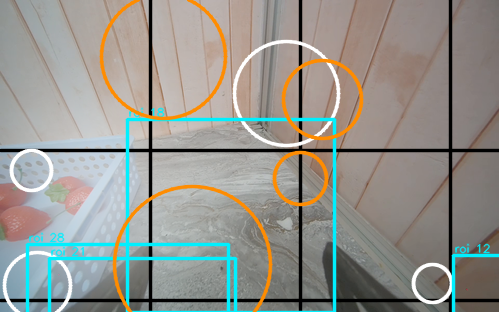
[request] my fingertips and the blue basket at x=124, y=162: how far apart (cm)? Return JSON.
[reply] {"estimate_cm": 22.1}
